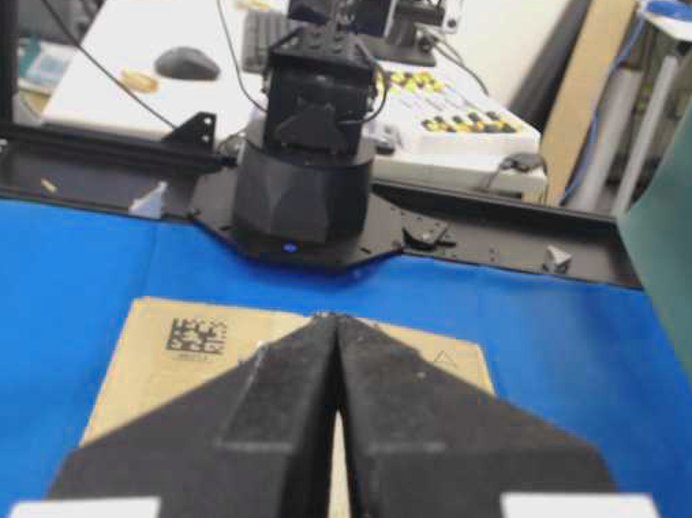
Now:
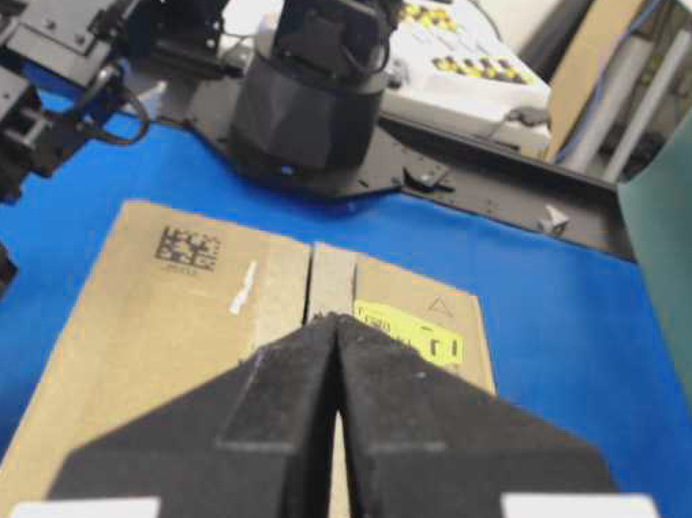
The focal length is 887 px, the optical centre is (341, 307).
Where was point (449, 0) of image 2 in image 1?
[433, 63]
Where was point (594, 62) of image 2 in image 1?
[586, 99]
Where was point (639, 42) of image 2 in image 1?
[629, 74]
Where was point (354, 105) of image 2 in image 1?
[346, 177]
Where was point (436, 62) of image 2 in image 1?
[425, 123]
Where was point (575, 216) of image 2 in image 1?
[577, 252]
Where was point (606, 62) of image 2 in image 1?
[598, 97]
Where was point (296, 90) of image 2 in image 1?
[289, 170]
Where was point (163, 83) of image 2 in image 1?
[164, 183]
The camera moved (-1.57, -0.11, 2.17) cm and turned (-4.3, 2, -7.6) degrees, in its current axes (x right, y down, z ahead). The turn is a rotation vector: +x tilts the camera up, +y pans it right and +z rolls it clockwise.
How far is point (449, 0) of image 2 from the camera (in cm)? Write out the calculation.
Match in image 1: (433, 63)
Lens distortion: small
With the camera's turn undone = (433, 63) rotated by (4.3, -2, 7.6) degrees = (440, 4)
Parallax in x = 440 − 449 = -9 px, too small to triangulate
Depth ≈ 153.1 cm
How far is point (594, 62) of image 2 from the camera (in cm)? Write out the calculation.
Match in image 1: (586, 99)
Lens distortion: small
With the camera's turn undone = (586, 99) rotated by (4.3, -2, 7.6) degrees = (587, 63)
Parallax in x = 587 − 594 = -7 px, too small to triangulate
Depth ≈ 273.9 cm
